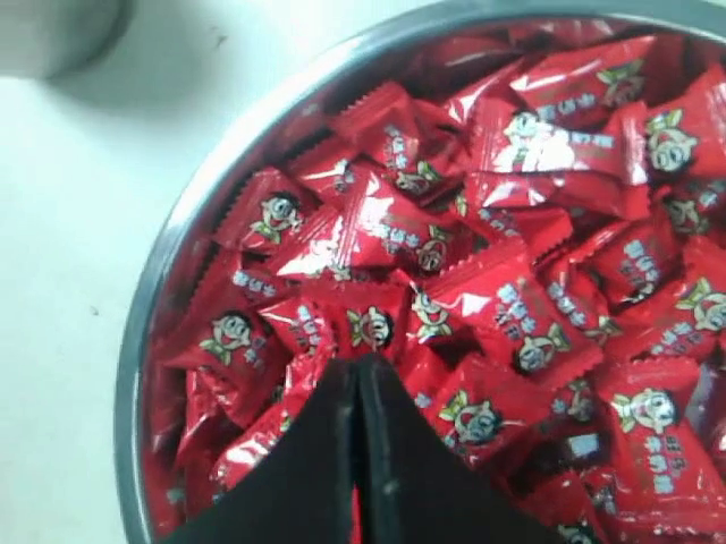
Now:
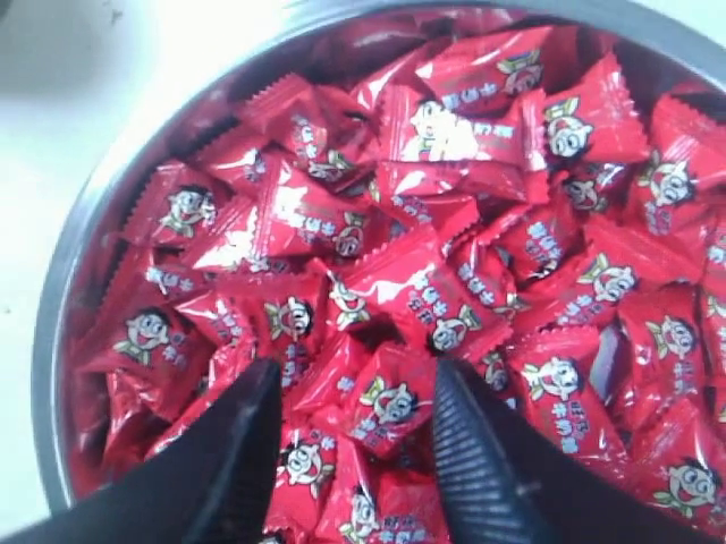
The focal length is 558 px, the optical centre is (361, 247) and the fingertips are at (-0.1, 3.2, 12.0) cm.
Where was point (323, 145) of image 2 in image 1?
[414, 155]
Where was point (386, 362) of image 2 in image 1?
[470, 375]
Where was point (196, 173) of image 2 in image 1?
[288, 181]
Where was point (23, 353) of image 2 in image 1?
[106, 356]
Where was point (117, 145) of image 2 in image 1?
[218, 150]
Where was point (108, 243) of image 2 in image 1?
[199, 247]
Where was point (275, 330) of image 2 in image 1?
[355, 337]
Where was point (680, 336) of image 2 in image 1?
out of view
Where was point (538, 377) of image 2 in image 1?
[629, 409]
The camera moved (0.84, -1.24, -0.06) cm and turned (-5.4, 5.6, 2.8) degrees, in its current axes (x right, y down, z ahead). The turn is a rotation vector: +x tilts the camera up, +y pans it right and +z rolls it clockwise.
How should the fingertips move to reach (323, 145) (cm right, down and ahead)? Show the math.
Same point in image 1: (414, 155)
Lens distortion: small
With the camera's turn undone = (414, 155) rotated by (5.4, -5.6, -2.8) degrees = (354, 99)
Parallax in y = 99 − 145 = -46 px
Pixels from centre = 99 − 247 = -148 px
Depth = (focal length × move down − pixels from centre × move ahead) ÷ parallax = (558 × (-1.24) − (-148) × (-0.06)) ÷ (-46) = (-691.92 − 8.88) ÷ (-46) = -700.8 ÷ (-46) = 15.2 cm
Right of the camera = (x − centre x) × depth ÷ focal length = (323 − 361) × 15.2 ÷ 558 = -1.0 cm
Down from the camera = (y − centre y) × depth ÷ focal length = (145 − 247) × 15.2 ÷ 558 = -2.8 cm
Offset = (right, down, depth) − fingertips = (-1.0, -2.8, 15.2) − (-0.1, 3.2, 12.0) = (-0.9, -6.0, 3.2) cm
Between the fingers? no
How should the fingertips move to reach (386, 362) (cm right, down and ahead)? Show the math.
Same point in image 1: (470, 375)
Lens distortion: small
With the camera's turn undone = (470, 375) rotated by (5.4, -5.6, -2.8) degrees = (418, 315)
Parallax in y = 315 − 362 = -47 px
Pixels from centre = 315 − 247 = 68 px
Depth = (focal length × move down − pixels from centre × move ahead) ÷ parallax = (558 × (-1.24) − 68 × (-0.06)) ÷ (-47) = (-691.92 − (-4.08)) ÷ (-47) = -687.84 ÷ (-47) = 14.6 cm
Right of the camera = (x − centre x) × depth ÷ focal length = (386 − 361) × 14.6 ÷ 558 = 0.7 cm
Down from the camera = (y − centre y) × depth ÷ focal length = (362 − 247) × 14.6 ÷ 558 = 3.0 cm
Offset = (right, down, depth) − fingertips = (0.7, 3.0, 14.6) − (-0.1, 3.2, 12.0) = (0.8, -0.2, 2.6) cm
Between the fingers? no
